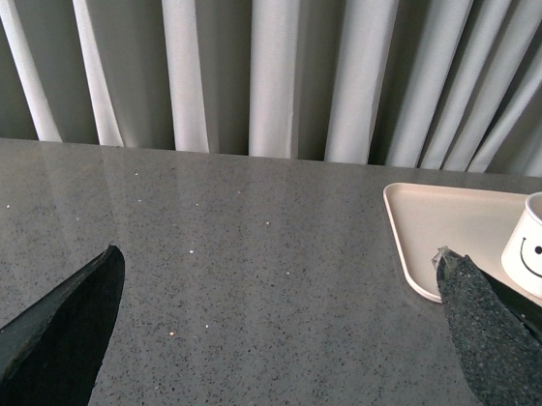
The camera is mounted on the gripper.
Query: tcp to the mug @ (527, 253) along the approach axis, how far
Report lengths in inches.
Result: 9
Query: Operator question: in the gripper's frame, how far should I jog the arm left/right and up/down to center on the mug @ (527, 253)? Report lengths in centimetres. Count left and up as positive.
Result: [-29, -20]
